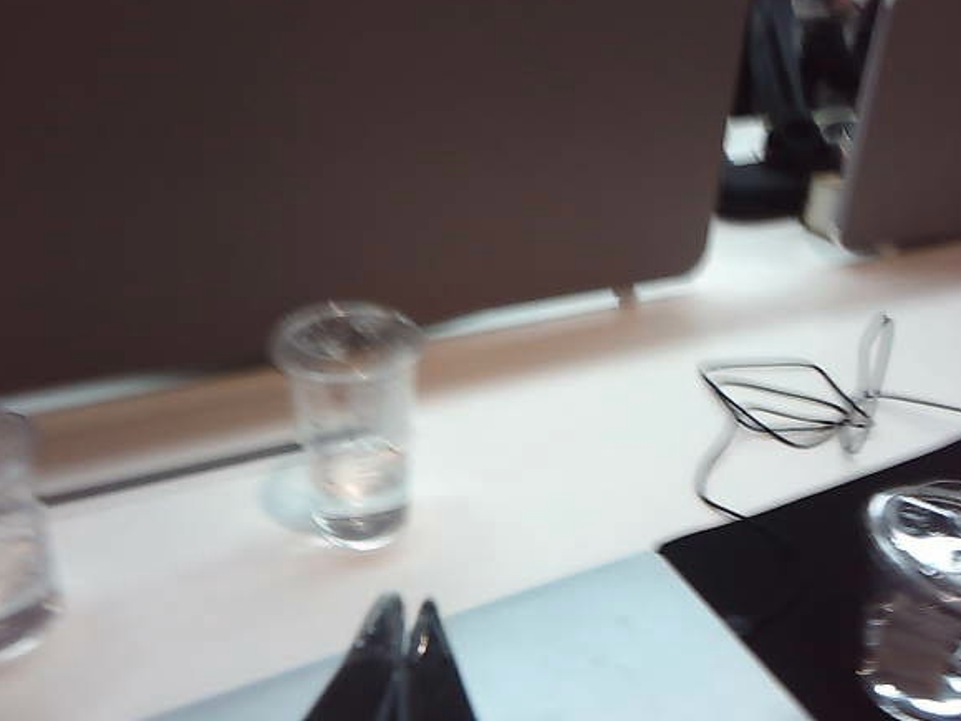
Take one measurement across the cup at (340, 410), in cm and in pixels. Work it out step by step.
Real span ~ 16.4 cm
Edges: (328, 540), (350, 302)
Span in pixels = sqrt((350 - 328)**2 + (540 - 302)**2) = 239 px
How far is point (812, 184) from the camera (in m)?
1.06
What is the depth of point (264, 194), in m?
0.64
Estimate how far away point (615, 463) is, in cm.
60.4
